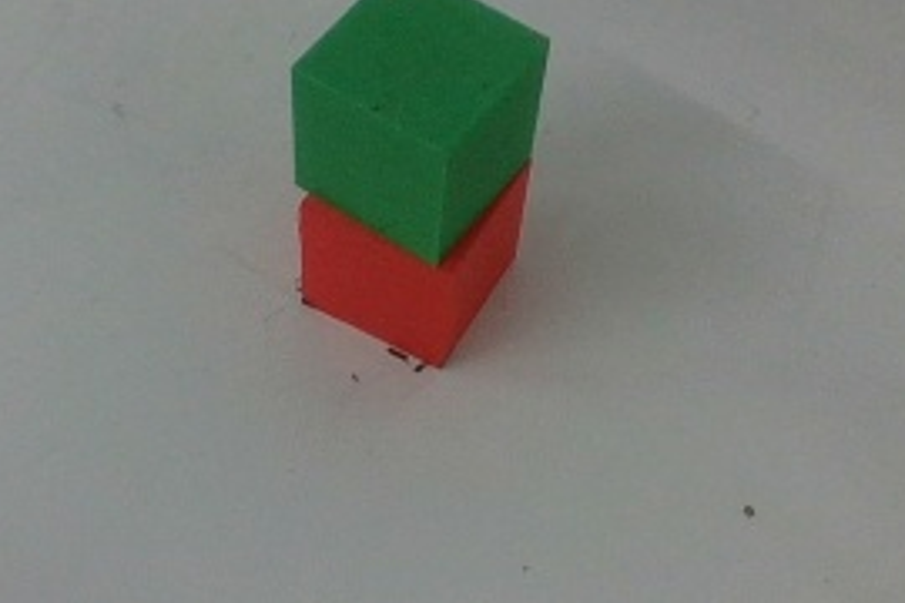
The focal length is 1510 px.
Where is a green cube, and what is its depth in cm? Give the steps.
Location: (417, 75)
Opposite edges: (351, 213), (478, 0)
Apparent size = sqrt((478 - 351)^2 + (213 - 0)^2) = 248 px
Real size: about 6.7 cm
Distance from the camera = focal length * real size / apparent size = 1510 * 6.7 / 248 = 40.8 cm
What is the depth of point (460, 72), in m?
0.39
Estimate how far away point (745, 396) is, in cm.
46.2
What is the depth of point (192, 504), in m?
0.44
